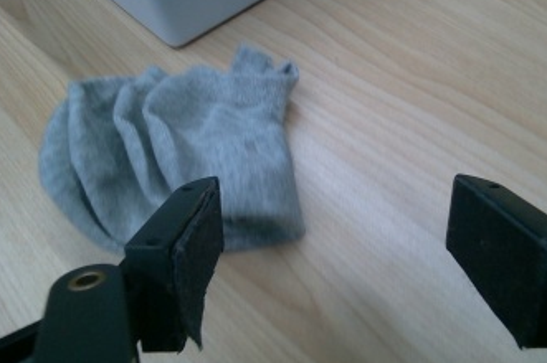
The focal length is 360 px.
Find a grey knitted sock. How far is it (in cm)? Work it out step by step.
Position in the image: (149, 132)
Edge pixels: (39, 154), (287, 146)
Span in pixels = √((287 − 39)² + (154 − 146)²) = 248 px
Actual span ≈ 8.9 cm
Depth = focal length × actual span / span in pixels = 360 × 8.9 / 248 = 12.9 cm
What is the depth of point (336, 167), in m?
0.161
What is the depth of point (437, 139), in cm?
16.8
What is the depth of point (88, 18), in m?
0.211
